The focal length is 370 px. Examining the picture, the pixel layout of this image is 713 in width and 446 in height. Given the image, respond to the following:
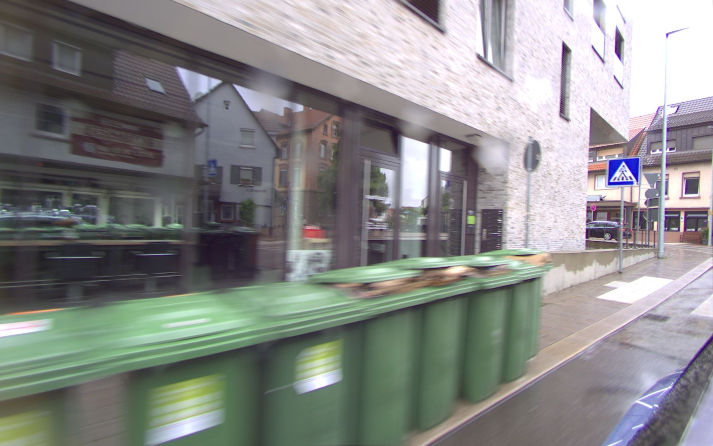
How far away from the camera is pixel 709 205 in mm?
28590

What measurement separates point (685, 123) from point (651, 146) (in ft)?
9.70

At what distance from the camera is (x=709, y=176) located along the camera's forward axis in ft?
94.5

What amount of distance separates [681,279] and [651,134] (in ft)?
112

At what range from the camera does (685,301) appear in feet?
22.5

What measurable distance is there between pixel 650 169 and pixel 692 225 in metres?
5.92

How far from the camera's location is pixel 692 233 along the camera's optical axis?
29395 millimetres

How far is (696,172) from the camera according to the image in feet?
97.2

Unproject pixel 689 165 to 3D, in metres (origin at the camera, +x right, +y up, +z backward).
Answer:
(27.39, 4.17, -29.93)

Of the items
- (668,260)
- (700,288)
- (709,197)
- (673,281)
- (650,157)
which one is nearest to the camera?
(700,288)

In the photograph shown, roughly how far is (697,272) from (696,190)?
31888 millimetres

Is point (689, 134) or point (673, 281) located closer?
point (673, 281)

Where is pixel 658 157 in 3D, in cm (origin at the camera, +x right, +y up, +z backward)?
(2709, 522, -3259)

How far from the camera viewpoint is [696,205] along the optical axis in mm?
29235

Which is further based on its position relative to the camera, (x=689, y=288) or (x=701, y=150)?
(x=701, y=150)

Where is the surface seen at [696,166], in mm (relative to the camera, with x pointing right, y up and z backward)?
(27618, 4045, -29510)

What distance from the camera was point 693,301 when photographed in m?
6.83

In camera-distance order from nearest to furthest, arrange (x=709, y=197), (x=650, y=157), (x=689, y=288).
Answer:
(x=689, y=288)
(x=709, y=197)
(x=650, y=157)

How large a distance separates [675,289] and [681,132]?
32250 millimetres

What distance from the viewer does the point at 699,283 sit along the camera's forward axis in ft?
28.4

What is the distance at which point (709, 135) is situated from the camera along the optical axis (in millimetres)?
29449

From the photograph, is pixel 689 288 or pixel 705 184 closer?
pixel 689 288

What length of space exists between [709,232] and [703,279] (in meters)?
26.9
